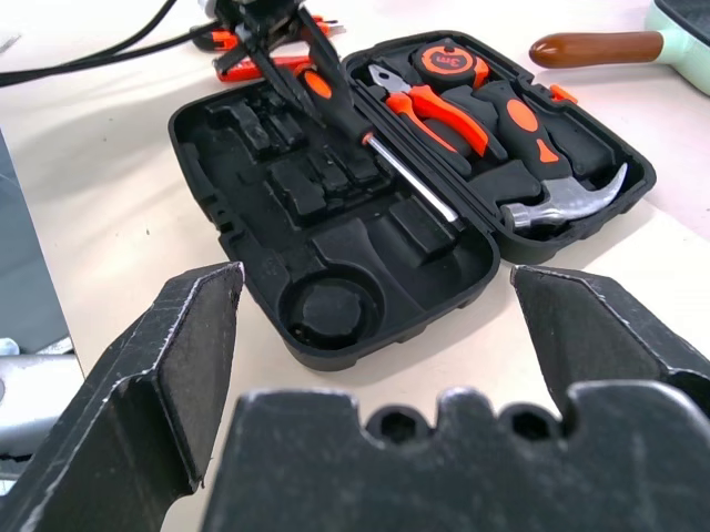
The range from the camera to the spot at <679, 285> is 283 mm.
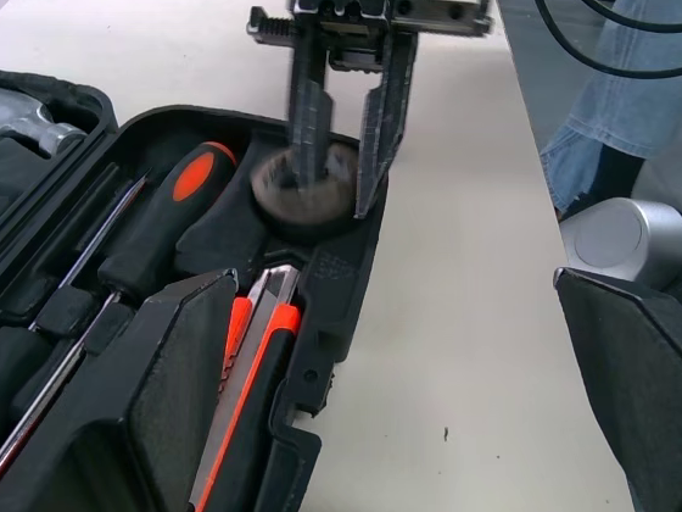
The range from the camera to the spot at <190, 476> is 78 mm.
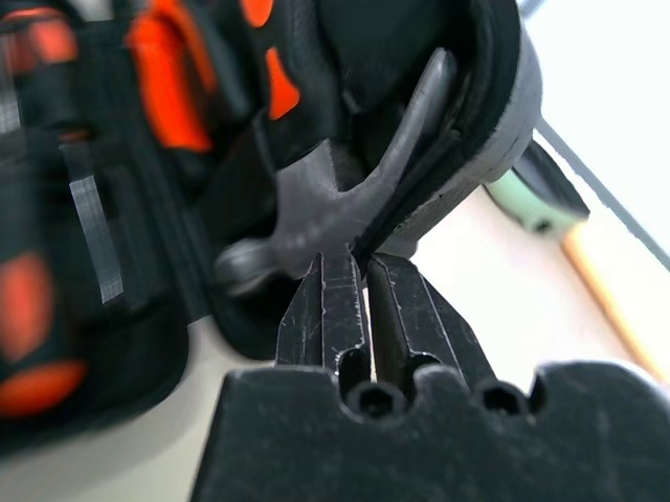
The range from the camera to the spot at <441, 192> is 99 mm.
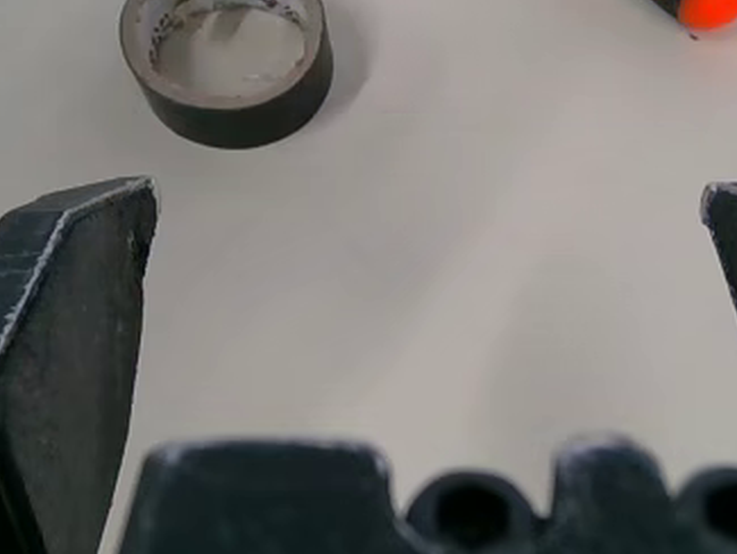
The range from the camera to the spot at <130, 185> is 98 mm.
